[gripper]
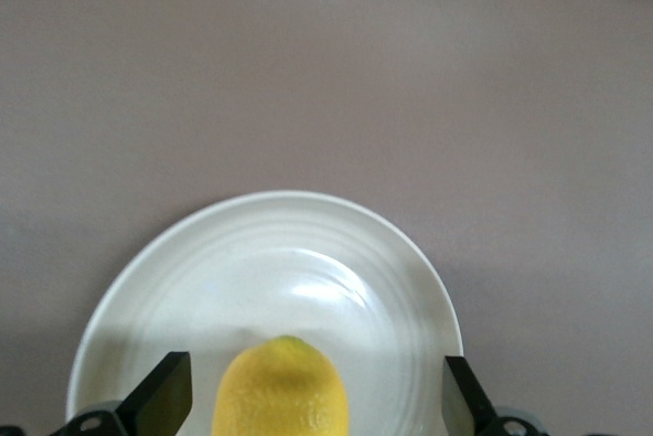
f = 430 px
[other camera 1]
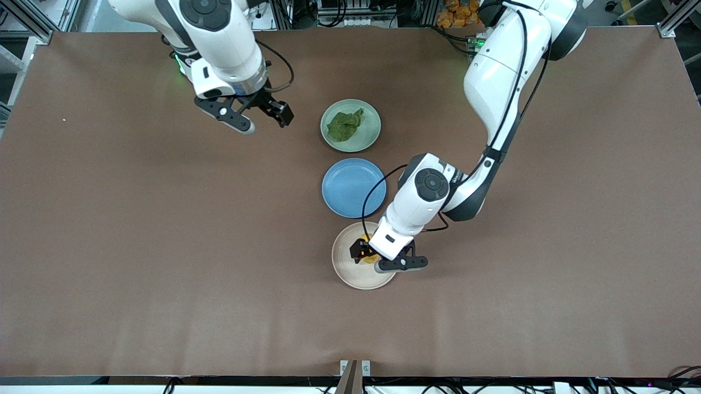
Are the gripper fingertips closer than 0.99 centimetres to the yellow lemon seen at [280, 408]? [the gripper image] no
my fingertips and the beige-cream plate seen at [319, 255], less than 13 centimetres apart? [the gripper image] yes
